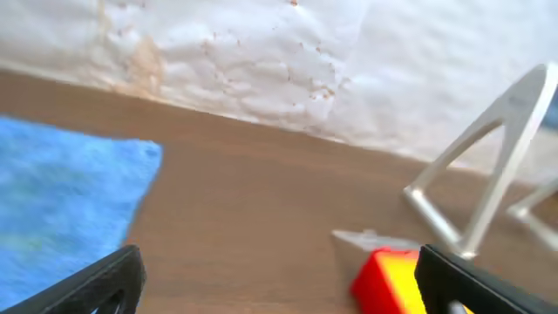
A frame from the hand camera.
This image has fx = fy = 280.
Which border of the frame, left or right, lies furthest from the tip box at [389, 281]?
left
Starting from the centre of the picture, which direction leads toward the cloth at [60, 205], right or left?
left
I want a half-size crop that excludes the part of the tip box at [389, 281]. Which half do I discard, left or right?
right
